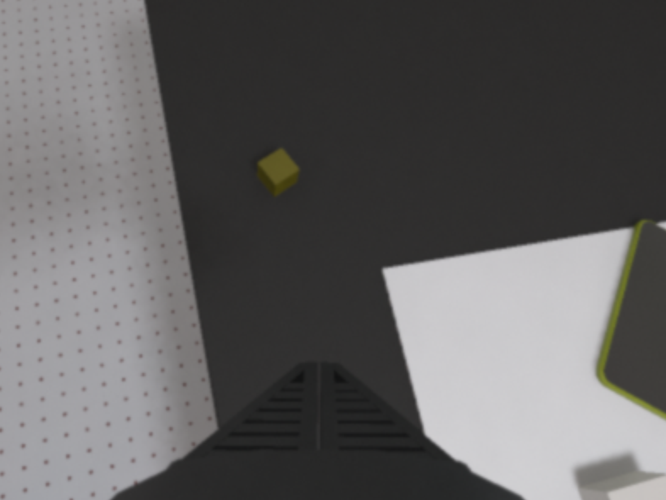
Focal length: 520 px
Is the cube at pixel [277, 172] nearer to the camera than point [141, 304], or the other way round?

The cube at pixel [277, 172].

does the phone at pixel [660, 322] exceed 20 cm in distance from the camera

yes

I'd like the distance from the camera to point [573, 446]. Give it in cm.

Around 38.2 cm.

Say which is nearer to the lens: point [155, 172] or point [429, 258].

Point [429, 258].

point [353, 70] vs point [190, 421], which is further away

Point [190, 421] is deeper.

how far is the cube at pixel [277, 172] from the phone at pixel [660, 322] in real life
Give it in cm.

Best guess: 31.6 cm.

